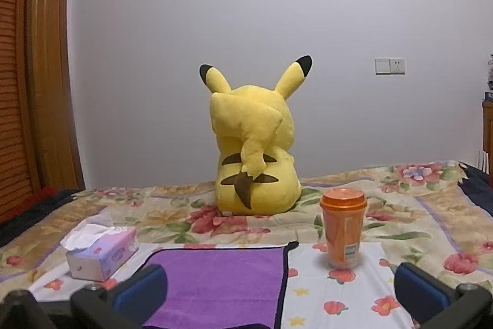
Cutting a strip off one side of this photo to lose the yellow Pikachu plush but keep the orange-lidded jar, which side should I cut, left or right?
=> left
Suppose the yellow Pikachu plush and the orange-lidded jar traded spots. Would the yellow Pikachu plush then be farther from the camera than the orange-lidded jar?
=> no
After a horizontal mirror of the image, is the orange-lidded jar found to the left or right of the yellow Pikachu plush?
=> left
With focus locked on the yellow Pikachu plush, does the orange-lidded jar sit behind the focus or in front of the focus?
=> in front of the focus
